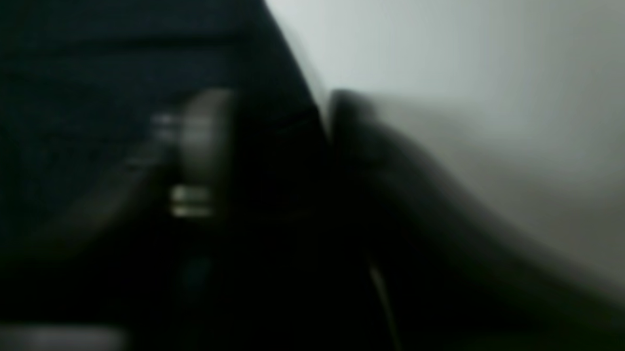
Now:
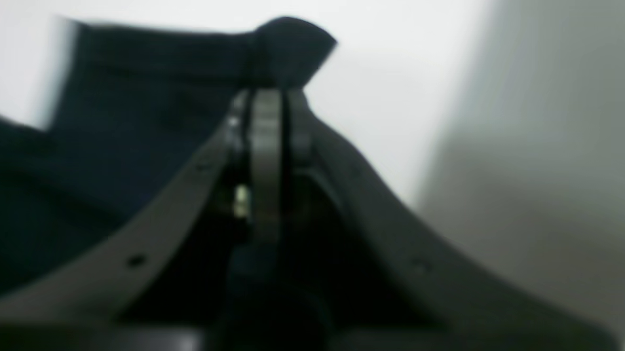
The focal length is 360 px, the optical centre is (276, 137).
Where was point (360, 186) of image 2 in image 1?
on the gripper
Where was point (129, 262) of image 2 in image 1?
on the gripper
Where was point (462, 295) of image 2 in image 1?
on the gripper
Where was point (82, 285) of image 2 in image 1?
on the gripper
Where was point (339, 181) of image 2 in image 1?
on the gripper
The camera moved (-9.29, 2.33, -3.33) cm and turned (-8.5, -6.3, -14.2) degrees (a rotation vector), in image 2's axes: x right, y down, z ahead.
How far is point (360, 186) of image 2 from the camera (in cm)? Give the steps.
Same point in image 1: it moves with the camera, so can't triangulate
Depth by eye ≈ 7.6 cm
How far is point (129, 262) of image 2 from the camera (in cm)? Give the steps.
Same point in image 1: it moves with the camera, so can't triangulate
Depth by eye ≈ 5.8 cm
